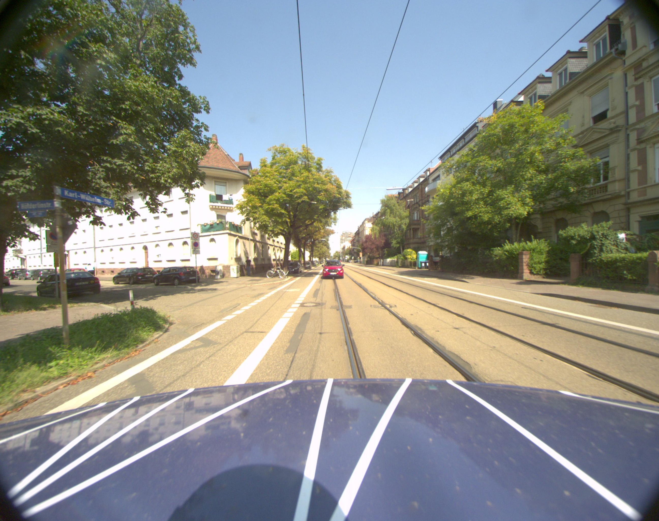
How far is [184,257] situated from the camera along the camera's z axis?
2290cm

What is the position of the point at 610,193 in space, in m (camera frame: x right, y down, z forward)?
(17.03, -4.21, 14.08)

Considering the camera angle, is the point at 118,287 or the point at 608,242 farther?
the point at 118,287

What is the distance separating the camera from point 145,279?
19.6 m

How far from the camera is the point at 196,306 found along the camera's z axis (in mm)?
9572

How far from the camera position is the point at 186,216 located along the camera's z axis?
22.5 m

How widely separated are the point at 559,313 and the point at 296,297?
9426 mm

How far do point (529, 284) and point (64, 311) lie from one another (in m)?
21.3

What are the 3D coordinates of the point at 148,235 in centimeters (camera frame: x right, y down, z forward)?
(-2002, -304, 2544)

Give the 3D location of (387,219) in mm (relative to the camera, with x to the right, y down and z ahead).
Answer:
(10177, -7803, 41206)

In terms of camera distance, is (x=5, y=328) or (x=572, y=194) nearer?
(x=5, y=328)

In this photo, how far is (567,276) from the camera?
13397mm

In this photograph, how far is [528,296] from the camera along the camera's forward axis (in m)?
10.5

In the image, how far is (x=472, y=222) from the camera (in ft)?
55.5

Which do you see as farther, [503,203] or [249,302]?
[503,203]

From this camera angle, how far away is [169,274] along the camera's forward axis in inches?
675

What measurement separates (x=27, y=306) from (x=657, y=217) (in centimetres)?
2989

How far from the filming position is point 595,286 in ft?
32.5

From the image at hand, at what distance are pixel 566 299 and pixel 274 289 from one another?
46.0ft

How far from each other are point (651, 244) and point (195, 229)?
30.2 m

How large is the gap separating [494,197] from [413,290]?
27.2ft

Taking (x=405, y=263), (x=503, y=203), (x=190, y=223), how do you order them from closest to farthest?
(x=503, y=203) < (x=190, y=223) < (x=405, y=263)

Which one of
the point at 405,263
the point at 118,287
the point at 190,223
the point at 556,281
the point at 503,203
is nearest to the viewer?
the point at 556,281
